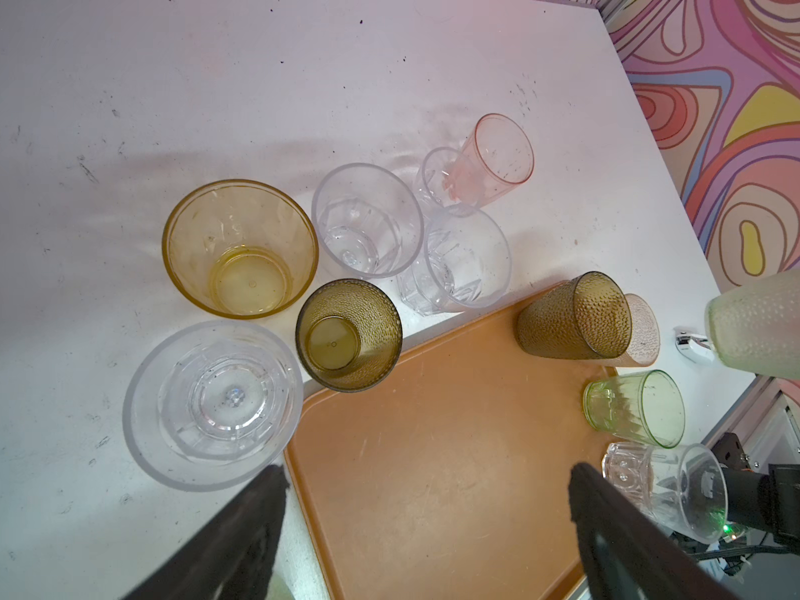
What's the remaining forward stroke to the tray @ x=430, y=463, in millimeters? Approximately 151mm
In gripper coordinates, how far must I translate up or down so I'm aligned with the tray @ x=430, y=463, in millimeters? Down: 182mm
